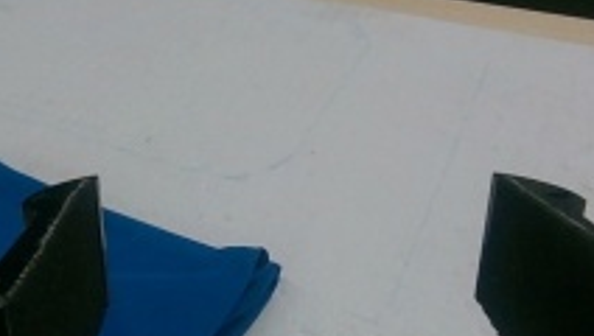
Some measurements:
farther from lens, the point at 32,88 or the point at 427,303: point at 32,88
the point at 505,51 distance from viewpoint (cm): 38.9
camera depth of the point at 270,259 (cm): 25.3
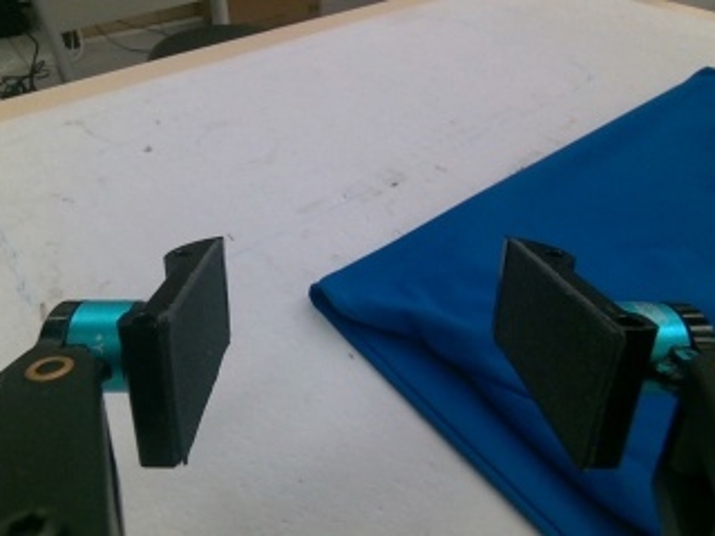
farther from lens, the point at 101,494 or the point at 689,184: point at 689,184
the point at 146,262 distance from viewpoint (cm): 21.9
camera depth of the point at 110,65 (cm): 185.9
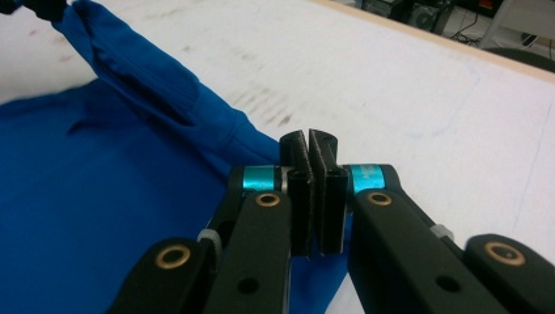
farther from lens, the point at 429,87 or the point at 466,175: point at 429,87
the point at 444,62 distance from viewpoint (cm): 35.2
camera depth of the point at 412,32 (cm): 41.1
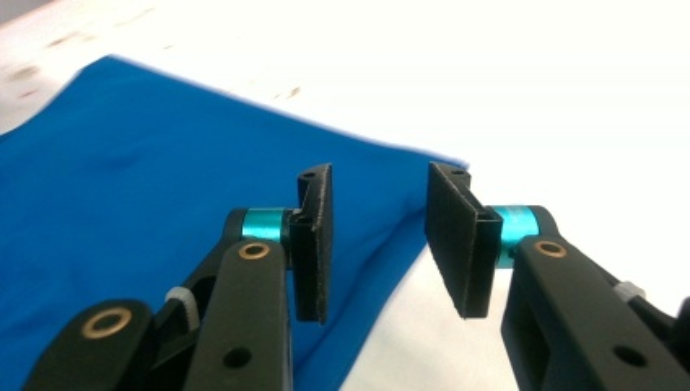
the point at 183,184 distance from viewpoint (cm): 22.3
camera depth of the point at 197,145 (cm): 24.5
